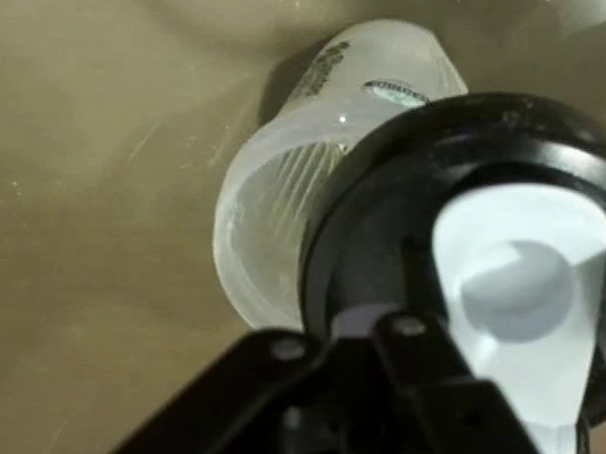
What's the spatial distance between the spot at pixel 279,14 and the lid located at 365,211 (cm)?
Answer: 20 cm
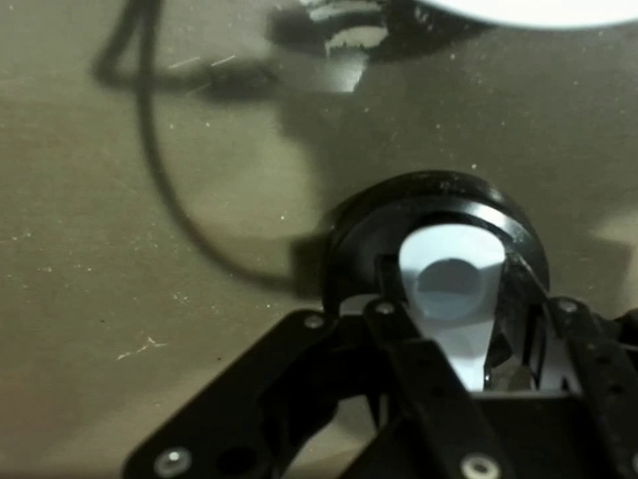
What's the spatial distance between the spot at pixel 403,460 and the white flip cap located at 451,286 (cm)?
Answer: 10 cm
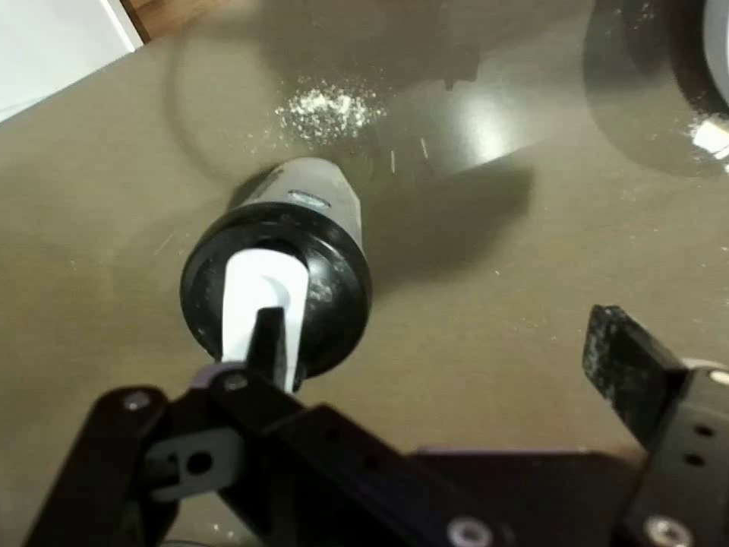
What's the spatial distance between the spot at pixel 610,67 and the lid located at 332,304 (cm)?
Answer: 24 cm
